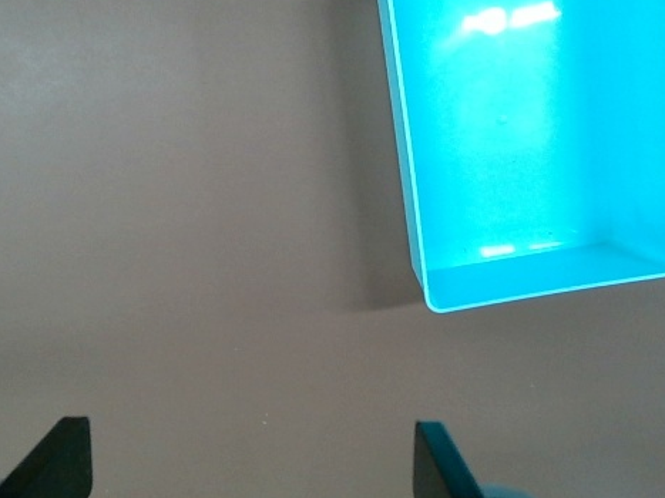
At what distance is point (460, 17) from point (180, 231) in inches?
14.54

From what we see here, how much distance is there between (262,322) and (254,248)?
8.6cm

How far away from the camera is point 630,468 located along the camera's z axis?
69.3 cm

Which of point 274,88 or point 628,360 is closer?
point 274,88

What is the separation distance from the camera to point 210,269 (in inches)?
23.71

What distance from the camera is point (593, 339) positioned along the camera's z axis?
65.3 centimetres

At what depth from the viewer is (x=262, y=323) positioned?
0.62 meters

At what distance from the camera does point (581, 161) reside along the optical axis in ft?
2.00

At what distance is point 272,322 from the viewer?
2.036 feet

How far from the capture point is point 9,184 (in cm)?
56.5

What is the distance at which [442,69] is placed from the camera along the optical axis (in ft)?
1.89

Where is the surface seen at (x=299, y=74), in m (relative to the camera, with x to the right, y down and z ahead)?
(-0.034, -0.181, 0.565)

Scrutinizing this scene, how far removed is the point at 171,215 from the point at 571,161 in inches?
17.17

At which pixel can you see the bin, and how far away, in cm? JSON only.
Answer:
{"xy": [548, 268], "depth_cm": 58.0}

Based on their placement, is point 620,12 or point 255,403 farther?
point 255,403

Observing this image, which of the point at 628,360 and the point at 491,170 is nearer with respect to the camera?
the point at 491,170

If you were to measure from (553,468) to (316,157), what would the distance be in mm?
469

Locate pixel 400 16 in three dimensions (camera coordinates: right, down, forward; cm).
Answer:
(6.9, -23.8, 56.1)
